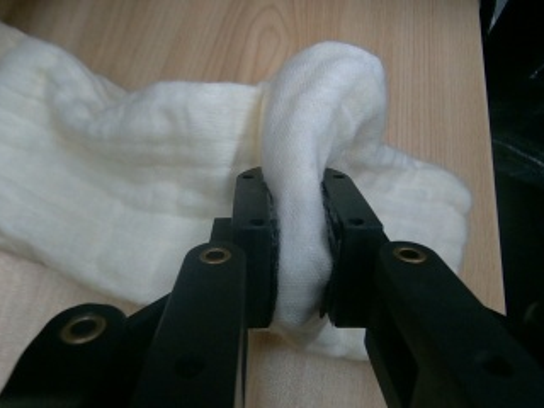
The range from the camera to pixel (x=405, y=281) is 6.3cm.
Between pixel (x=277, y=29) and pixel (x=147, y=119), the one that lies farther from the camera is pixel (x=277, y=29).
Measured from the camera, pixel (x=386, y=209) is 12.0cm away.
Relative to the camera, pixel (x=410, y=318) sits at a depth of 5.7cm.
